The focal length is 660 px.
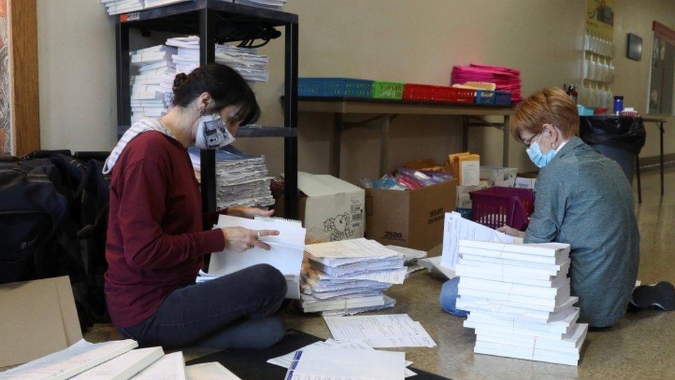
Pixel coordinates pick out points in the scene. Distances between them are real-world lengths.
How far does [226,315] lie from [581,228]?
123cm

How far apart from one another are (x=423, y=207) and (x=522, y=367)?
5.55ft

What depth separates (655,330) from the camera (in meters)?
2.45

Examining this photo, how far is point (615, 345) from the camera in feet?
7.46

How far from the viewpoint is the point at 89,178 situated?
233cm

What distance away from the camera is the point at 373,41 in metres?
4.41

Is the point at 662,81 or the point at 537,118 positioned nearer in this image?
the point at 537,118

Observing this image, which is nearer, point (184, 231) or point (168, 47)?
point (184, 231)

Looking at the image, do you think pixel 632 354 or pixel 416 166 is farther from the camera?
pixel 416 166

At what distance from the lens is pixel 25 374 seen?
5.74 feet

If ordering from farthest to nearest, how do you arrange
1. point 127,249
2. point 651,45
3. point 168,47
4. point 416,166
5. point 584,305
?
1. point 651,45
2. point 416,166
3. point 168,47
4. point 584,305
5. point 127,249

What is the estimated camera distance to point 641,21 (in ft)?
30.7

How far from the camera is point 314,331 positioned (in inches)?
91.9

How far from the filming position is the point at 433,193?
3785 mm

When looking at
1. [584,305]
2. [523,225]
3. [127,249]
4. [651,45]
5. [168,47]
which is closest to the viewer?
[127,249]

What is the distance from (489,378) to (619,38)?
25.6 feet

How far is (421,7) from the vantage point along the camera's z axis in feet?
15.8

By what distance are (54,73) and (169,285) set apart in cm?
118

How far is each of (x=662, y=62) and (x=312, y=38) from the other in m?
8.43

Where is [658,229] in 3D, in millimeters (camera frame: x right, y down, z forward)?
(2248, 276, 4609)

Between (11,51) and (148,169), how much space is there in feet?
3.42

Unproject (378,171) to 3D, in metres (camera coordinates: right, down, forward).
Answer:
(0.29, -0.13, 4.61)

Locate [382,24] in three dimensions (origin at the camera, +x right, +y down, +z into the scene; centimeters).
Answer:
(30, -112, 447)
